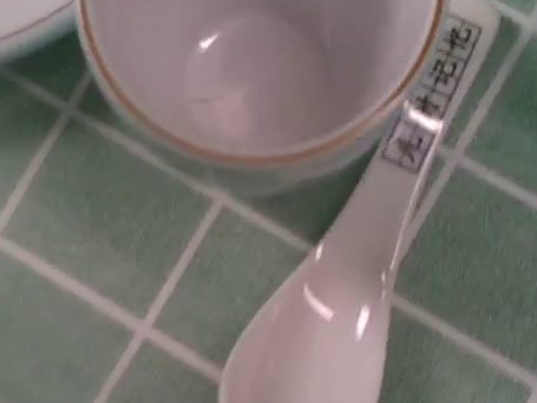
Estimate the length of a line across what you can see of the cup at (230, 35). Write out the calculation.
Physical size ~ 6.8 cm
Edges: (80, 35), (437, 35)
Size in the image = 437 - 80 = 357 px
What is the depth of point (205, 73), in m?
0.276
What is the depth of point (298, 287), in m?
0.262
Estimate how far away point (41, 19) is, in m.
0.261
